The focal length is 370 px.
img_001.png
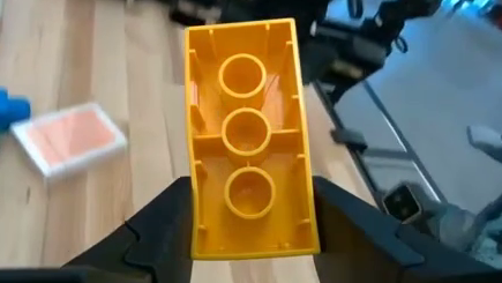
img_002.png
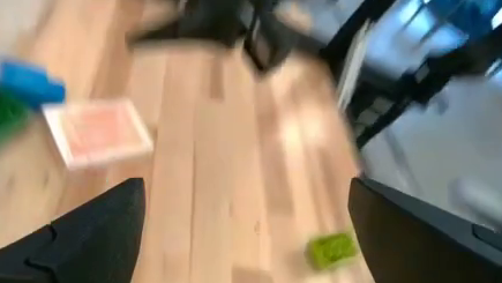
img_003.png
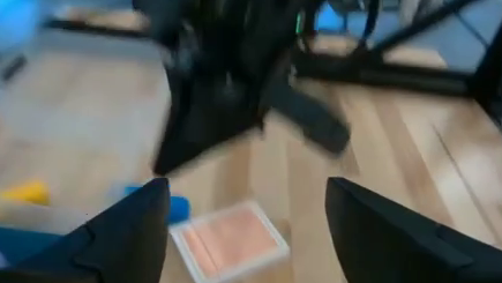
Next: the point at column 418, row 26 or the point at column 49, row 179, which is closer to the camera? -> The point at column 49, row 179
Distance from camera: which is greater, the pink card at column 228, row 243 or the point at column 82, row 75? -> The point at column 82, row 75
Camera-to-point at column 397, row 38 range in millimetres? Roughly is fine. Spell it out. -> Five hundred seventy-five millimetres
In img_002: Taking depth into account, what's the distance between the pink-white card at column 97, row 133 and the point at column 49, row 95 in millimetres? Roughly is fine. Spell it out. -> Fifty-six millimetres
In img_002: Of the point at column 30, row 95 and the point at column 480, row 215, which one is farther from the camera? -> The point at column 480, row 215
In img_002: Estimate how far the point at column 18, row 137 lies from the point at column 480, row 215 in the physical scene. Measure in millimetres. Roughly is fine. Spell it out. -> Two thousand nine hundred forty-four millimetres
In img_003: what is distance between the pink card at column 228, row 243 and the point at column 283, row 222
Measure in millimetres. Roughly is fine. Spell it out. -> Sixty-five millimetres
